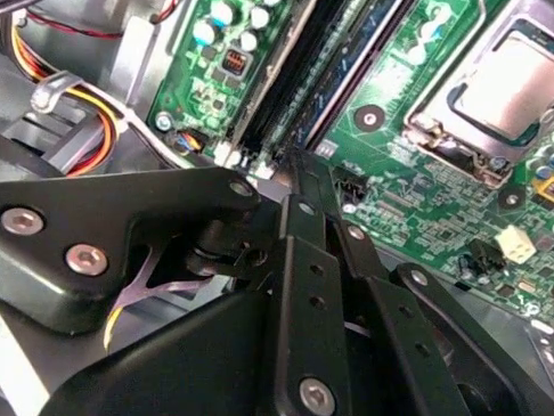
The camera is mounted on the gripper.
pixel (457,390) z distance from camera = 8.1 centimetres
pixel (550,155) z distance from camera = 18.2 centimetres
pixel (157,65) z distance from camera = 18.7 centimetres
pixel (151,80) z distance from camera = 19.0 centimetres
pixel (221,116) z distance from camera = 18.9 centimetres
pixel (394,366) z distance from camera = 8.2 centimetres
